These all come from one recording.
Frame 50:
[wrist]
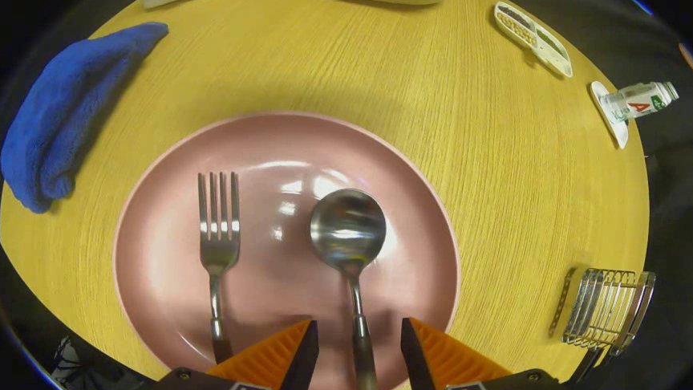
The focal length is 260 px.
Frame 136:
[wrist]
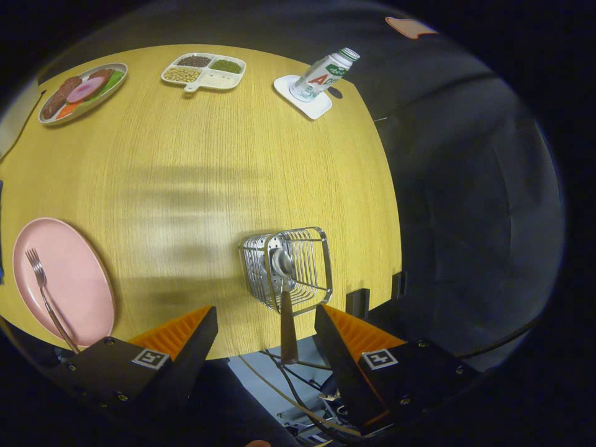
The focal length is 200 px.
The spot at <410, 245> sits 75.7 cm from the camera.
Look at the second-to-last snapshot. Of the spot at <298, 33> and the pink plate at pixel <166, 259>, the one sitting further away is the spot at <298, 33>.
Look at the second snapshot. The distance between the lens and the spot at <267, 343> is 27.5 cm.
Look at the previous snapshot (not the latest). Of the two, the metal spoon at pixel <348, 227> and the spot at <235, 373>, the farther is the metal spoon at pixel <348, 227>.
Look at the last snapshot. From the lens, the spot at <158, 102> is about 21.8 cm away.
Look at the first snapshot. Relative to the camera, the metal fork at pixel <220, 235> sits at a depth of 14.0 cm.
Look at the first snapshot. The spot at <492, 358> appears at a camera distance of 16.7 cm.
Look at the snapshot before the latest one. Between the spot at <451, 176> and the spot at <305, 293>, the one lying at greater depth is the spot at <451, 176>.
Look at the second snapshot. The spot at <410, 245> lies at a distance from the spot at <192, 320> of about 85.8 cm.
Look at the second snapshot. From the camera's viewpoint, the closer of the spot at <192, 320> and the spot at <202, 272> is the spot at <192, 320>.
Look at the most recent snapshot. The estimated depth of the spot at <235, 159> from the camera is 28.8 cm.
